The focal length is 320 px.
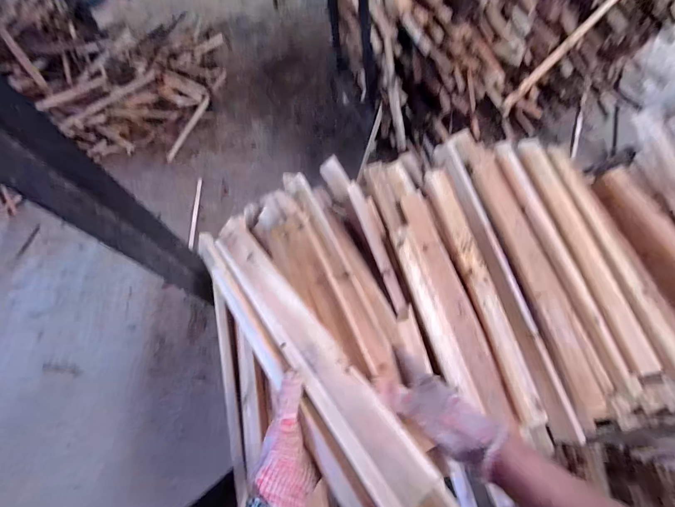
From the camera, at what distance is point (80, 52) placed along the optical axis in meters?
1.727

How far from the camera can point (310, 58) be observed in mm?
1819

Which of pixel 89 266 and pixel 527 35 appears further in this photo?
pixel 89 266

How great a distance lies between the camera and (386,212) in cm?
67.0

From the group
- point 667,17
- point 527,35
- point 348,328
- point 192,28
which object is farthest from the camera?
point 192,28

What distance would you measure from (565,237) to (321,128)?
4.423 feet

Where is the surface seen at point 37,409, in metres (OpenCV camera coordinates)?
(-1.165, 0.606, 1.231)

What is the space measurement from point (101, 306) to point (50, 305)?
23.6 cm

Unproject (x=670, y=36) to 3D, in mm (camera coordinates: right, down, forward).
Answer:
(1335, -869, 1270)

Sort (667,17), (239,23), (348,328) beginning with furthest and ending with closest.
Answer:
1. (239,23)
2. (667,17)
3. (348,328)

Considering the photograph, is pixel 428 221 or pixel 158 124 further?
pixel 158 124

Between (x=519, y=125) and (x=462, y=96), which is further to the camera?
(x=519, y=125)

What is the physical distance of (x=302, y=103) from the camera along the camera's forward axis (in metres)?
1.704

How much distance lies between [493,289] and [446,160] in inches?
11.47

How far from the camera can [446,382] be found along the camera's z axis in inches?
22.18

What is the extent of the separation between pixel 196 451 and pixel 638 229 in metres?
1.578

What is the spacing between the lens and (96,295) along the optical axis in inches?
56.82

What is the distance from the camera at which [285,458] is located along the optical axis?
362 mm

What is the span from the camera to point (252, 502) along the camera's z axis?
1.147ft

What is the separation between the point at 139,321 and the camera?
53.86 inches

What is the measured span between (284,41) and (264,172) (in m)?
0.834

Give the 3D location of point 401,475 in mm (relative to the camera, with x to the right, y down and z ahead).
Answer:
(62, 214, 307)

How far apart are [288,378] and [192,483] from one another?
4.115 ft
